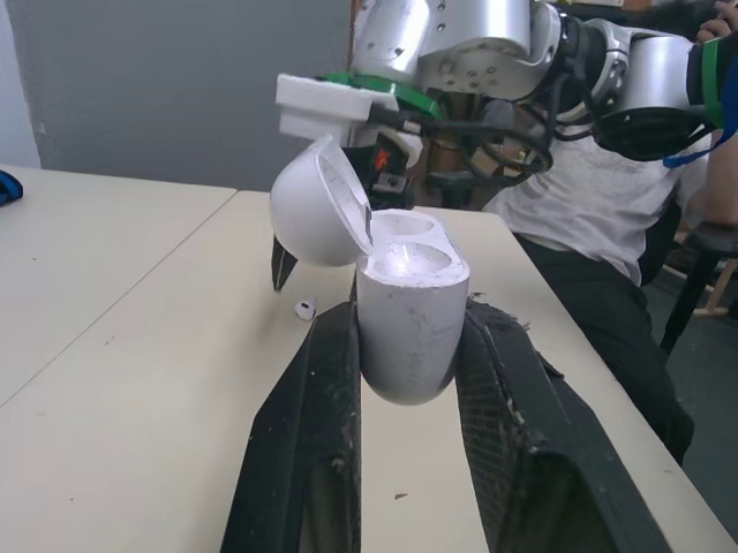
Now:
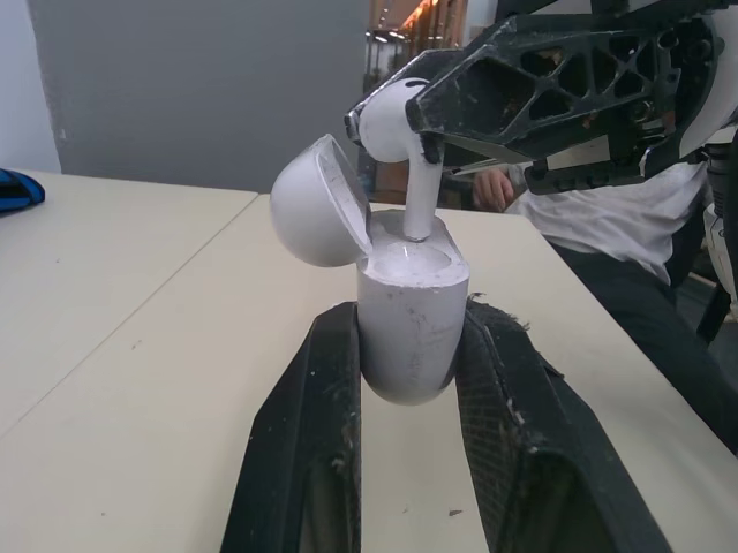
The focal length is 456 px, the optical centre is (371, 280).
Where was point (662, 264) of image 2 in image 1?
[635, 261]
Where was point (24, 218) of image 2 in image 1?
[3, 214]
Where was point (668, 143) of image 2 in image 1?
moved
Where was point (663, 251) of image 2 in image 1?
[636, 247]
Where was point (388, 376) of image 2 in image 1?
on the gripper
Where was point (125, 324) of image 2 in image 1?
[102, 321]
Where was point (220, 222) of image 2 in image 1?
[199, 220]
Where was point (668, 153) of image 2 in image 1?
moved
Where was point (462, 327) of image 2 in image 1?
on the gripper
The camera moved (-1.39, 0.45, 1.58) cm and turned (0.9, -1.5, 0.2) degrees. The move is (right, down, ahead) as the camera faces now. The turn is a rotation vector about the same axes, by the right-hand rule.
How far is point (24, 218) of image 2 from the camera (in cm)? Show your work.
Same point in image 1: (3, 214)
Lens distortion: small
Without the rotation = (3, 214) rotated by (-0.9, 1.5, -0.2) degrees = (23, 224)
Disparity in y = 224 - 218 = 6 px, too small to triangulate
Estimated depth ≈ 46.8 cm
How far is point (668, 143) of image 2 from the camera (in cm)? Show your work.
Same point in image 1: it moved, so can't triangulate
Estimated depth ≈ 11.6 cm
